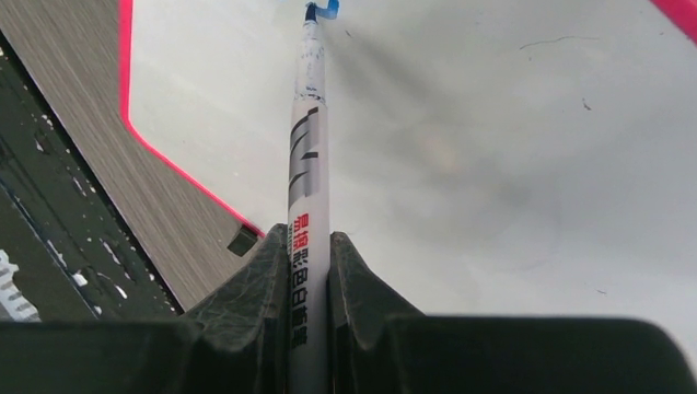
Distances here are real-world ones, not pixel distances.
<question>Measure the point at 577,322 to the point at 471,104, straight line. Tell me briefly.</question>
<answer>Looks like 113 millimeters.</answer>
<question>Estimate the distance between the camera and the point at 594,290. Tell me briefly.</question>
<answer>Approximately 183 millimeters.</answer>
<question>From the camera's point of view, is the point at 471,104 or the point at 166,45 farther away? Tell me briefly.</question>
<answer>The point at 166,45.</answer>
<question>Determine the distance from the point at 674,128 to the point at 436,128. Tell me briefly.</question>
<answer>Best guess: 65 millimeters.</answer>
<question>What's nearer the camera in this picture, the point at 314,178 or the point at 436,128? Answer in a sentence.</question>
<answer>It looks like the point at 314,178 is nearer.</answer>
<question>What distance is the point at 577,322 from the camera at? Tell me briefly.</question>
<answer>Close to 36 millimeters.</answer>
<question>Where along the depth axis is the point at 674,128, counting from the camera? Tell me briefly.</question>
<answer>116 millimeters, roughly.</answer>
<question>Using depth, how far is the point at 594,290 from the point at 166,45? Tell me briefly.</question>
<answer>Straight line: 201 millimeters.</answer>
